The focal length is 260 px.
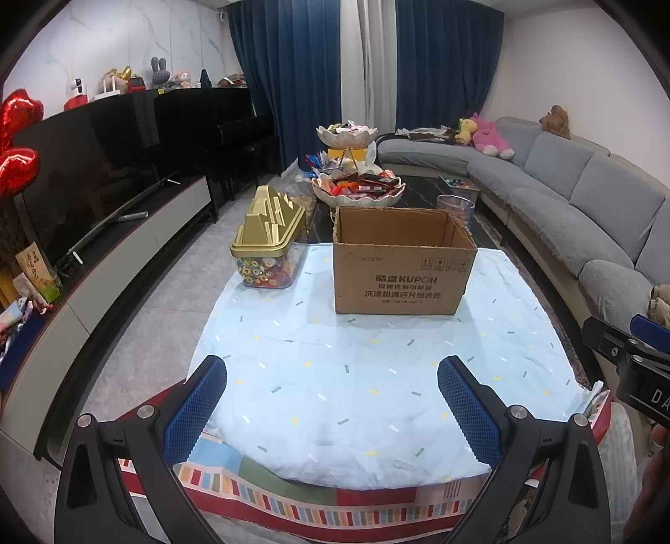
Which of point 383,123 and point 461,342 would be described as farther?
point 383,123

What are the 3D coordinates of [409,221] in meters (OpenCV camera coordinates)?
(0.156, -0.127, 0.493)

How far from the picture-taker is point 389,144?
191.8 cm

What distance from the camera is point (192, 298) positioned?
1.16m

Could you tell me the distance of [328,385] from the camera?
1.193 ft

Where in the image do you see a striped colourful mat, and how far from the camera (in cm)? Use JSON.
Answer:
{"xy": [292, 498], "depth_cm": 26.3}

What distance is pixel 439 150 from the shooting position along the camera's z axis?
1.80 m

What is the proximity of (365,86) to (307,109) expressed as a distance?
66.1 centimetres

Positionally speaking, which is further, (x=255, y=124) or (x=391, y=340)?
(x=255, y=124)

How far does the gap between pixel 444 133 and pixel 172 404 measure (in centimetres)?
261.7

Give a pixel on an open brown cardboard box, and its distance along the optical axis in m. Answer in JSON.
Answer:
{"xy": [401, 263], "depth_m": 0.389}

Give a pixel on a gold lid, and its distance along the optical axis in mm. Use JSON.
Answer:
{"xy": [268, 247], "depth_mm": 480}

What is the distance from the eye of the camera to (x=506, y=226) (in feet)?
4.37

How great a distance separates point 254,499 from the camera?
8.50 inches

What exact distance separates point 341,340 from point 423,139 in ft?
7.14

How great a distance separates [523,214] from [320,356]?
51.56 inches

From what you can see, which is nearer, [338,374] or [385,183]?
[338,374]

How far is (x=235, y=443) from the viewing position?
287mm

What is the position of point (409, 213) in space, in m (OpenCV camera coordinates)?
(0.154, -0.142, 0.483)

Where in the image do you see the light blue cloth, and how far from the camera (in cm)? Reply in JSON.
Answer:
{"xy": [356, 376], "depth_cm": 37.4}

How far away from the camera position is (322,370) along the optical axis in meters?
0.38
